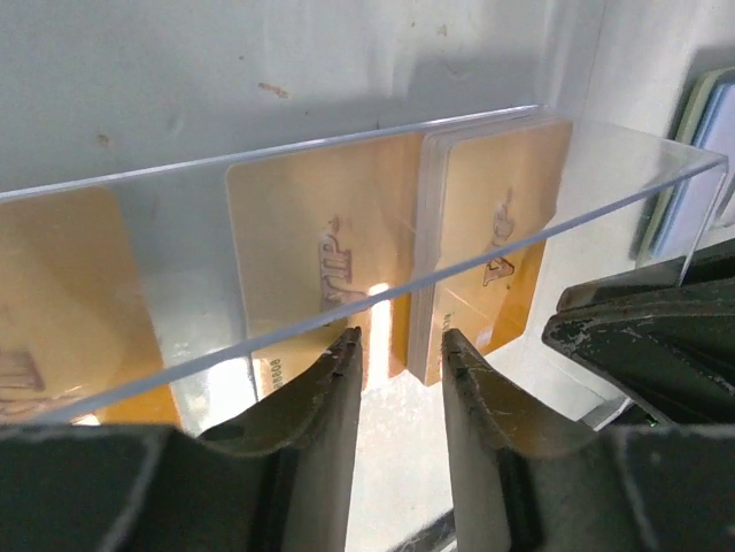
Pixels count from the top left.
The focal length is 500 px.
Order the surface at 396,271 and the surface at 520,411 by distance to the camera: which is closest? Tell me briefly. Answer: That would be the surface at 520,411.
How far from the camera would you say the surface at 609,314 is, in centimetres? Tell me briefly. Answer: About 15.1 cm from the camera.
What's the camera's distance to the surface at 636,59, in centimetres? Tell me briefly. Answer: The surface at 636,59 sits about 17.9 cm away.
